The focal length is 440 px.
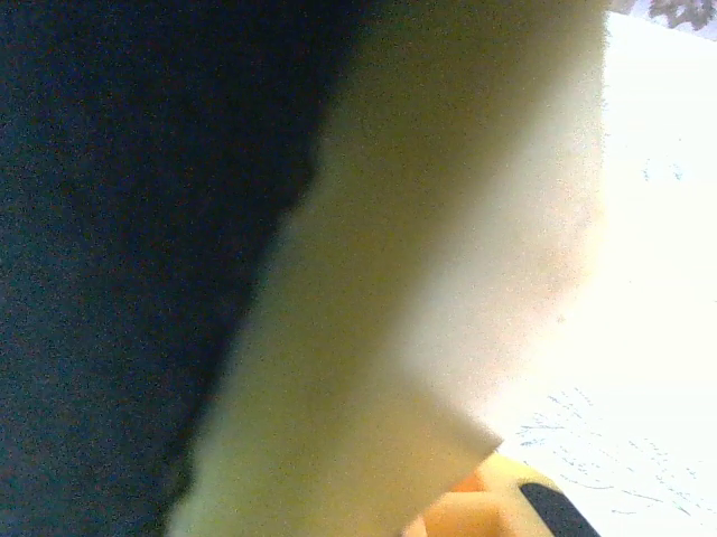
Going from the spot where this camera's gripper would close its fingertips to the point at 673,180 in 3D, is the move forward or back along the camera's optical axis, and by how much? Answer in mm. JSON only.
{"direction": "forward", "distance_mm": 153}

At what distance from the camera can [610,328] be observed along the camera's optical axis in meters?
0.191

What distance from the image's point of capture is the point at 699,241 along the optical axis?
0.221 meters

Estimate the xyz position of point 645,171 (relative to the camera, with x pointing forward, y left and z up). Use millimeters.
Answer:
(250, -164, 56)

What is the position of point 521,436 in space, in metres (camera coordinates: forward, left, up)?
(0.163, -0.060, -0.063)

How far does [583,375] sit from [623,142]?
0.541 feet

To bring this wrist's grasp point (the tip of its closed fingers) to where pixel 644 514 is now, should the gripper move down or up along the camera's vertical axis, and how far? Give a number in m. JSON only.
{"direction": "down", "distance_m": 0.049}

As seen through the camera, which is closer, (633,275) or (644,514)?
(644,514)

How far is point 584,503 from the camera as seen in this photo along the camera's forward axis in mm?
151

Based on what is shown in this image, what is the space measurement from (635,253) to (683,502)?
0.369 feet

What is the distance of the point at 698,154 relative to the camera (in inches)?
10.23

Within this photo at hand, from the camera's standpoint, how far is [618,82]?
30.4 cm

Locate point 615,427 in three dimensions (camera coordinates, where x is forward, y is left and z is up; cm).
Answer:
(16.6, -9.7, -6.1)

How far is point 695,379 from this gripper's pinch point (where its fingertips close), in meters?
0.160

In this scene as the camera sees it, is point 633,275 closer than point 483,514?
No

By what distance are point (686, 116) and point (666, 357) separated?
0.616ft

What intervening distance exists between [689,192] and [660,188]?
16 millimetres

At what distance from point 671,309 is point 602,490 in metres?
0.093

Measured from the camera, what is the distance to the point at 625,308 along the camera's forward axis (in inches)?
7.76

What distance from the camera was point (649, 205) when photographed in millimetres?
235

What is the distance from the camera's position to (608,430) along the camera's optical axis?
0.165 metres

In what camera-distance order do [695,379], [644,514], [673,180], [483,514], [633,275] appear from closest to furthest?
[483,514], [644,514], [695,379], [633,275], [673,180]

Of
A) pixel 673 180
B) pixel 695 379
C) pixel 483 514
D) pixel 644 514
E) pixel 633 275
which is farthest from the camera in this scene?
pixel 673 180

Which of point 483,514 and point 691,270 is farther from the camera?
point 691,270

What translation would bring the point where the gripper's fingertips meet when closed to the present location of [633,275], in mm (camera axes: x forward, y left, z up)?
(115, -129, 32)

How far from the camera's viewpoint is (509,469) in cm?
6.9

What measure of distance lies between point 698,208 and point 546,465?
0.174 meters
